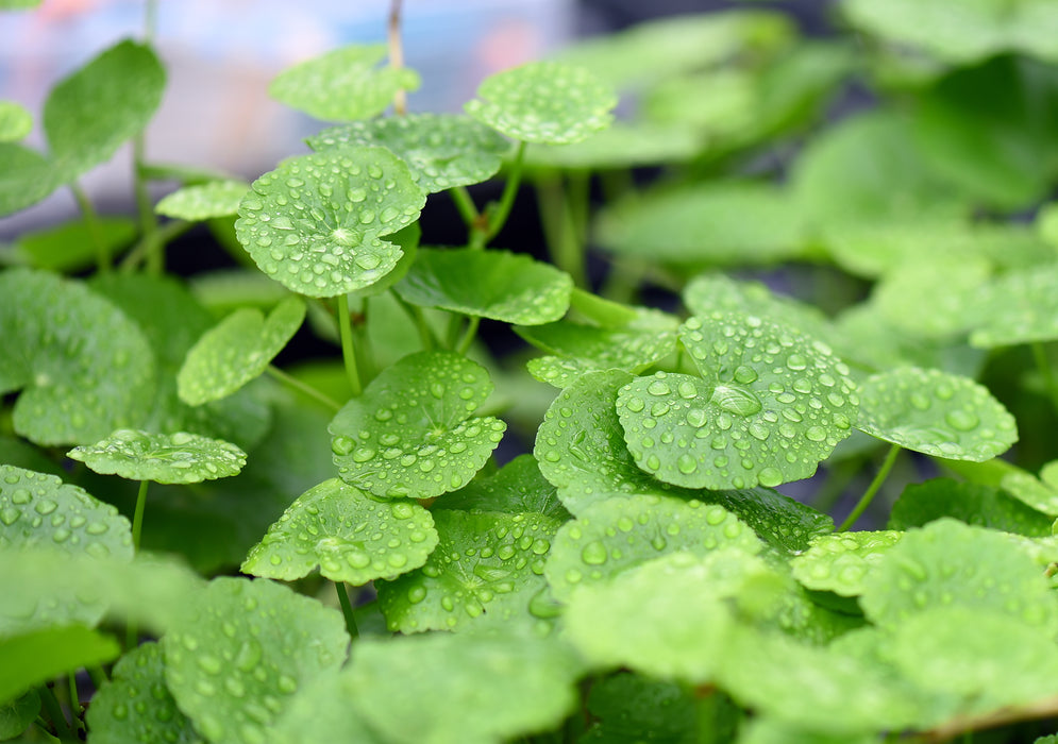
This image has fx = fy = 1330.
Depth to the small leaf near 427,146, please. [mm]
218 mm
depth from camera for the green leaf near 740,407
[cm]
19.1 cm
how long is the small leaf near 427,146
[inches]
1.2 in
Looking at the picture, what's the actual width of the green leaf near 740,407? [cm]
3.3 cm
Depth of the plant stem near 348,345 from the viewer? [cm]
20.5 cm
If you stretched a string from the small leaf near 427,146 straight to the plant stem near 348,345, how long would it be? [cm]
3.7 cm
